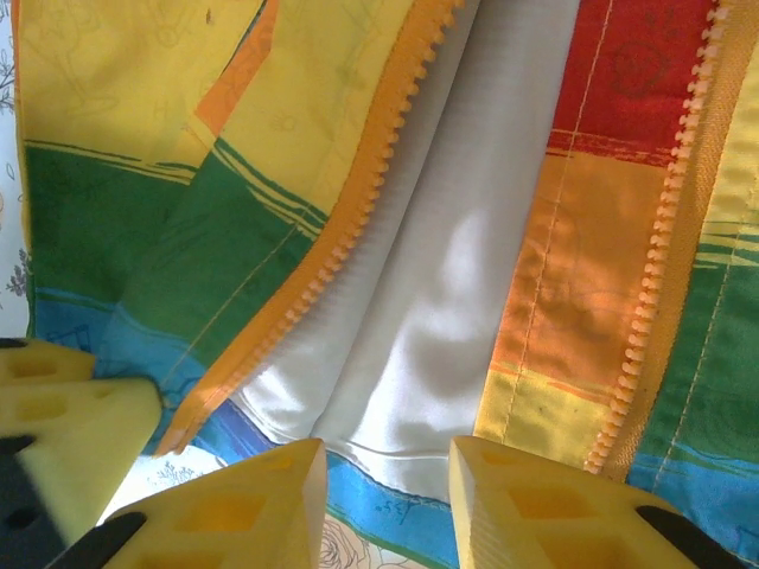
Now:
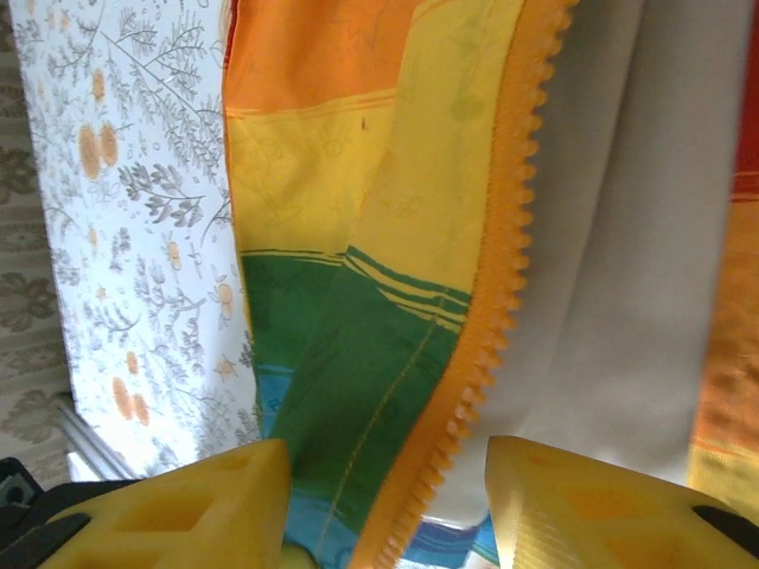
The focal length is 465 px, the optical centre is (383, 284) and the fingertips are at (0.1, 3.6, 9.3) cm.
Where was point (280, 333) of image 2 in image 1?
[71, 251]
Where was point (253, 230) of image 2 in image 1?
[46, 115]
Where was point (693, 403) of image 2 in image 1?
[494, 331]
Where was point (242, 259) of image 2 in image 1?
[27, 150]
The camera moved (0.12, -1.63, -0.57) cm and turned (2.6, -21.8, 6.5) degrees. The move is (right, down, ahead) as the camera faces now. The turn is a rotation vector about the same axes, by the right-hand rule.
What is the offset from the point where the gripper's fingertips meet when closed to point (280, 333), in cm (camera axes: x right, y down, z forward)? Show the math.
In image 1: (71, 251)
Lens distortion: small
Without the rotation = (71, 251) rotated by (-2.6, 21.8, -6.5) degrees = (283, 297)
Parallax in y = 297 − 333 = -36 px
Pixels from centre = 297 − 284 = 13 px
Depth = (focal length × move down − pixels from centre × move ahead) ÷ parallax = (465 × (-1.63) − 13 × (-0.57)) ÷ (-36) = (-757.95 − (-7.41)) ÷ (-36) = -750.54 ÷ (-36) = 20.8 cm
Right of the camera = (x − centre x) × depth ÷ focal length = (280 − 383) × 20.8 ÷ 465 = -4.6 cm
Down from the camera = (y − centre y) × depth ÷ focal length = (333 − 284) × 20.8 ÷ 465 = 2.2 cm
Offset = (right, down, depth) − fingertips = (-4.6, 2.2, 20.8) − (0.1, 3.6, 9.3) = (-4.7, -1.4, 11.5) cm
Would the fingertips close on that exact spot? no
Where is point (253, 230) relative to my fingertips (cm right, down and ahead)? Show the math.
In image 1: (46, 115)
Lens distortion: small
Without the rotation = (46, 115) rotated by (-2.6, 21.8, -6.5) degrees = (256, 188)
Parallax in y = 188 − 230 = -42 px
Pixels from centre = 188 − 284 = -96 px
Depth = (focal length × move down − pixels from centre × move ahead) ÷ parallax = (465 × (-1.63) − (-96) × (-0.57)) ÷ (-42) = (-757.95 − 54.72) ÷ (-42) = -812.67 ÷ (-42) = 19.3 cm
Right of the camera = (x − centre x) × depth ÷ focal length = (253 − 383) × 19.3 ÷ 465 = -5.4 cm
Down from the camera = (y − centre y) × depth ÷ focal length = (230 − 284) × 19.3 ÷ 465 = -2.2 cm
Offset = (right, down, depth) − fingertips = (-5.4, -2.2, 19.3) − (0.1, 3.6, 9.3) = (-5.5, -5.8, 10.0) cm
Would the fingertips close on that exact spot? no
